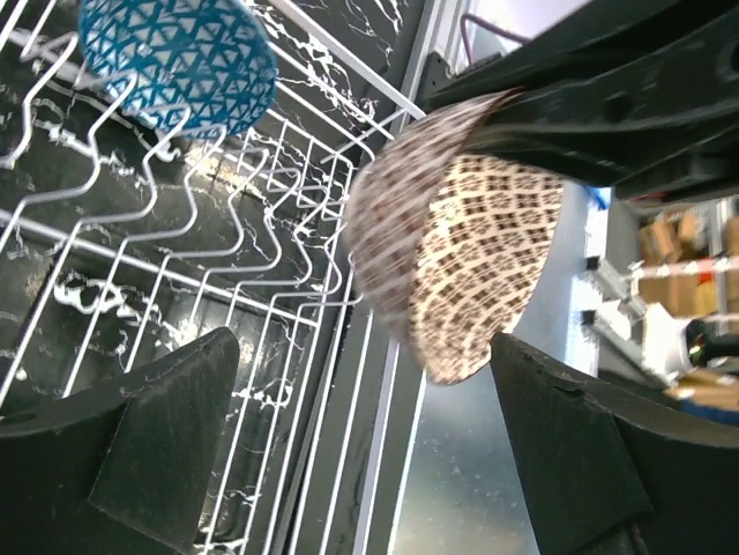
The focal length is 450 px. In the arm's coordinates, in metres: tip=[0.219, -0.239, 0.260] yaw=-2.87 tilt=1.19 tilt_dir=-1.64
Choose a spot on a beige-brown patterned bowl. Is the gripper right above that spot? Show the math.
Beige-brown patterned bowl: pixel (450, 228)
Where the gripper would land: (152, 355)
Error right in the image ~ 0.063 m
Error up in the image ~ 0.056 m
Image right, in the arm's axes = (cos(yaw), sin(yaw)) = (cos(-2.87), sin(-2.87)) = (-0.963, -0.268)
Image up, in the arm's axes = (-sin(yaw), cos(yaw)) = (0.268, -0.963)
Move = error right * image right + error up * image up = 0.063 * (-0.963, -0.268) + 0.056 * (0.268, -0.963) = (-0.046, -0.071) m
Goal = tip + move = (0.219, -0.239) + (-0.046, -0.071) = (0.173, -0.310) m
Length of the move = sqrt((-0.046)**2 + (-0.071)**2) = 0.085 m
Lined up (within 0.02 m)? 0.085 >= 0.02, so no
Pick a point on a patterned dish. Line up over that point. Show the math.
Patterned dish: pixel (201, 54)
Where the gripper would land: (152, 355)
Error right in the image ~ -0.005 m, after correcting for the viewing angle (in raw pixels, the point is right of the landing spot)
Error up in the image ~ 0.217 m
Image right, in the arm's axes = (cos(yaw), sin(yaw)) = (cos(-2.87), sin(-2.87)) = (-0.963, -0.268)
Image up, in the arm's axes = (-sin(yaw), cos(yaw)) = (0.268, -0.963)
Move = error right * image right + error up * image up = -0.005 * (-0.963, -0.268) + 0.217 * (0.268, -0.963) = (0.063, -0.208) m
Goal = tip + move = (0.219, -0.239) + (0.063, -0.208) = (0.282, -0.447) m
Length of the move = sqrt(0.063**2 + (-0.208)**2) = 0.217 m
Already lined up (within 0.02 m)? 0.217 >= 0.02, so no
